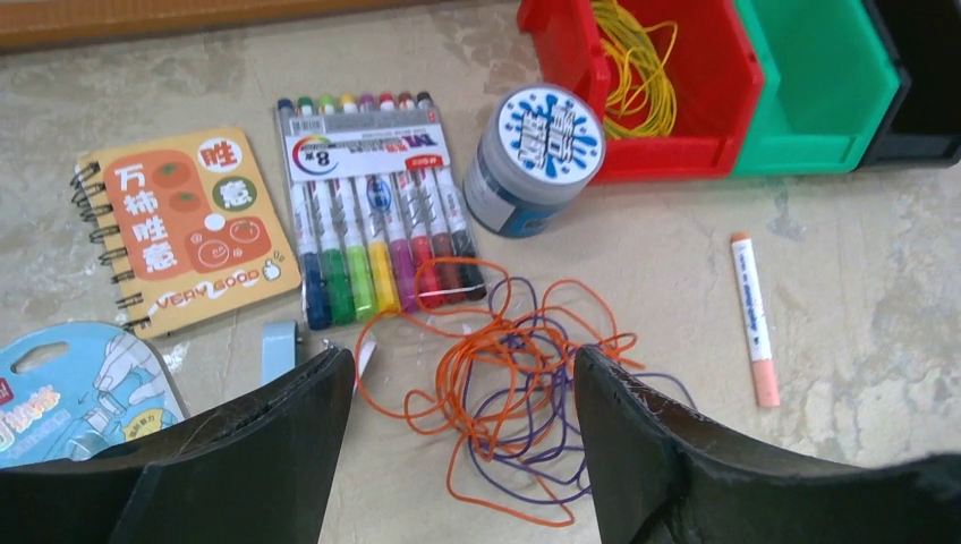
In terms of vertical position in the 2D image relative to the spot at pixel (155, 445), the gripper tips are further up.
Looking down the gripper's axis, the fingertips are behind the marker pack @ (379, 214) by 13.3 cm.
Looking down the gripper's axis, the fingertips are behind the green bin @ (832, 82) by 28.0 cm.
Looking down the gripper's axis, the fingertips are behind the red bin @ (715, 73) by 24.2 cm.
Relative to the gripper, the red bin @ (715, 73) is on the right.
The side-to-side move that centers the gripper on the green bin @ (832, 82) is 27.5 cm to the right.
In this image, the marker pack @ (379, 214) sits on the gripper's left.
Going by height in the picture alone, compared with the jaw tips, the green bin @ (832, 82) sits higher.
